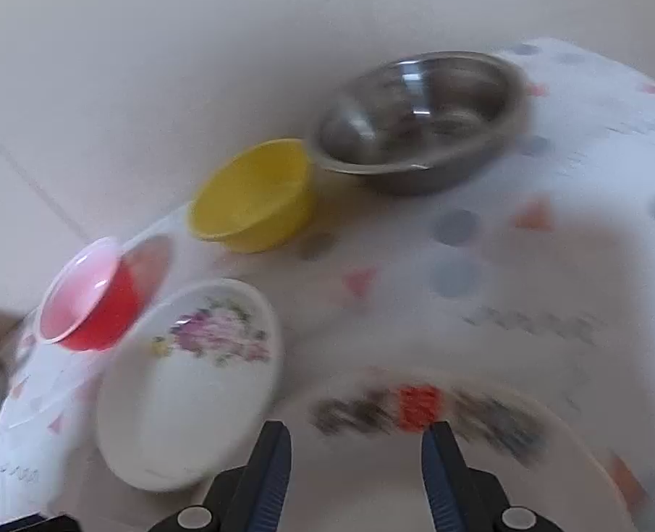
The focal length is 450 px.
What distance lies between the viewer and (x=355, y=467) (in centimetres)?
18.9

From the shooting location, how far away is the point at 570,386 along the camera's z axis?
189 mm

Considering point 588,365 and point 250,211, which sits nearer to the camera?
point 588,365

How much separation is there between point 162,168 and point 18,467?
1.134 feet

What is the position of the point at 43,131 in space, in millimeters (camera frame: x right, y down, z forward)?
(-296, -146, 382)

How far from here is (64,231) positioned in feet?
1.503

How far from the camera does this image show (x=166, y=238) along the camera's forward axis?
43.8 cm

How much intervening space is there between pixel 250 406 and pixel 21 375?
0.342 m

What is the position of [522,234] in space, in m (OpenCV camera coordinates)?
(0.119, -0.021, 0.257)

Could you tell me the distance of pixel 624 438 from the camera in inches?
6.33

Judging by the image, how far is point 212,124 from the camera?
44.8cm

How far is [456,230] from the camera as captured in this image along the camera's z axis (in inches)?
11.01

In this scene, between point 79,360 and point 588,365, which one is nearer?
point 588,365

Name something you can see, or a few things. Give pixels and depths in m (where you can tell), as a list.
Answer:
- steel bowl [423, 121]: 0.360 m
- red bowl [94, 302]
- yellow bowl [253, 194]: 0.393 m

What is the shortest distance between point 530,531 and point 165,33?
1.490ft

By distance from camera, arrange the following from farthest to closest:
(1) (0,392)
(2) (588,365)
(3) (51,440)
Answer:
(1) (0,392) → (3) (51,440) → (2) (588,365)

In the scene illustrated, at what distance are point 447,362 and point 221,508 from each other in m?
0.172

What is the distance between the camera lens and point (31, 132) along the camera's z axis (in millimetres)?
377
